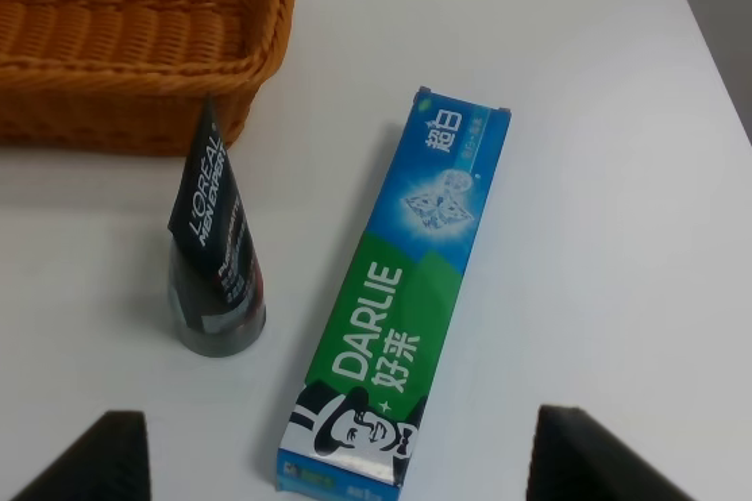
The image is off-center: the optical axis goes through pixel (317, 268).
Query: Relative to the point where the closed fingertips meet, find the position of the dark labelled bottle along the camera axes x right, y down, z forward. Give the answer in inches.
Result: [-1.9, -1.0, 9.5]
